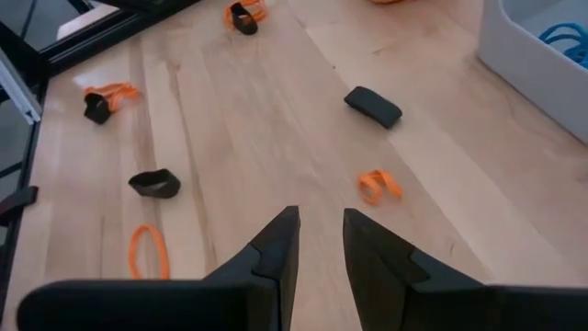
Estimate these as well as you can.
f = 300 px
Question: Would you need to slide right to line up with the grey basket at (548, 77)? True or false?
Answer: True.

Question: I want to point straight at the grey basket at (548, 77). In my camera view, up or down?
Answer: Up.

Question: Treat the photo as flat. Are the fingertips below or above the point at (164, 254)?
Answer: Above.

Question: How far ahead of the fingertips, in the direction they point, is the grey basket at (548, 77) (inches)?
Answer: About 5.6in.

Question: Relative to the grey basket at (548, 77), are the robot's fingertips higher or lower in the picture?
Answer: Lower.

